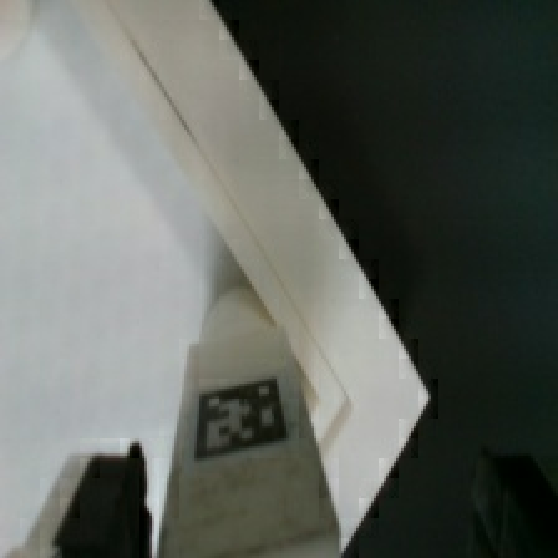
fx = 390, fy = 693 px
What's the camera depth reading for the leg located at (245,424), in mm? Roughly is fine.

88

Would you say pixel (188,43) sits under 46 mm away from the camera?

nope

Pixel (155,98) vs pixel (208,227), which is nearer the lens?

pixel (155,98)

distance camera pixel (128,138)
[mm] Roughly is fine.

138

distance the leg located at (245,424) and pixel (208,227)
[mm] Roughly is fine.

67

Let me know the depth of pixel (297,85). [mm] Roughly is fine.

145

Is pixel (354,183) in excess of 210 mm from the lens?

nope

